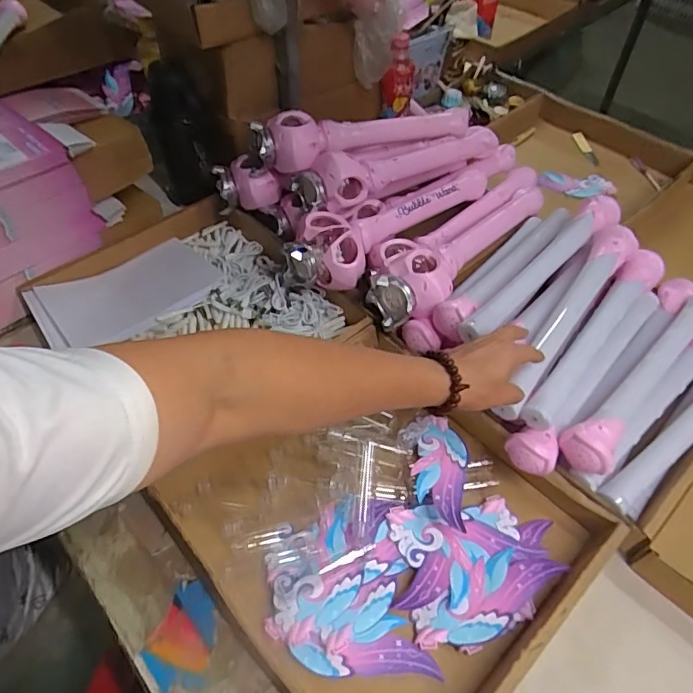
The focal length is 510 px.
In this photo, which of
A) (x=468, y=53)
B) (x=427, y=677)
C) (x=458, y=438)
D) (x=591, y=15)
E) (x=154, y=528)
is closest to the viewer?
(x=427, y=677)

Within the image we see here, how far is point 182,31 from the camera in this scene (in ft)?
2.47

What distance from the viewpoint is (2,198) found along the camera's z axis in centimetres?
64.3

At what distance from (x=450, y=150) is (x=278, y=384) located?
0.68 m

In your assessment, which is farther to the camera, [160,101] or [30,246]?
[160,101]

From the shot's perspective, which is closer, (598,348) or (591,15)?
(598,348)

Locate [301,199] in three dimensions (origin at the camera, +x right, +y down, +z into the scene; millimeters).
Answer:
(-70, -227, 790)

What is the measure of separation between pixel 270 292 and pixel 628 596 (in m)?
0.58

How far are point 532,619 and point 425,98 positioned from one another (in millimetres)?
1074

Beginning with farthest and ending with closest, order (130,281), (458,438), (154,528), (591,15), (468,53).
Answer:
(591,15) > (468,53) > (130,281) > (458,438) > (154,528)

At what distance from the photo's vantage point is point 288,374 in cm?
33.8

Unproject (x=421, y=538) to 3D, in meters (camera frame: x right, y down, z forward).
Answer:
(0.081, 0.209, 0.556)

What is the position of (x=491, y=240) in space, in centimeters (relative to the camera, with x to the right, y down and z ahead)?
(22.0, -16.2, 77.7)

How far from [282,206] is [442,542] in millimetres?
559

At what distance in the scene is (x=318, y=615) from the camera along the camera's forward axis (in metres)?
0.50

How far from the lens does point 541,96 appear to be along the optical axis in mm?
1134

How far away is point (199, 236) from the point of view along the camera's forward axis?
0.87m

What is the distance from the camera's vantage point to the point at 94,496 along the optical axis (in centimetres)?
24.1

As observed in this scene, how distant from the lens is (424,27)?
1.03 m

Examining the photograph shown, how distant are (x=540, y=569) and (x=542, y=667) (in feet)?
0.29

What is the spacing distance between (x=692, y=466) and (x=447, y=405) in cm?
32.7

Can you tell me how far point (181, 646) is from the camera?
499mm

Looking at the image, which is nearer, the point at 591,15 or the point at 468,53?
the point at 468,53
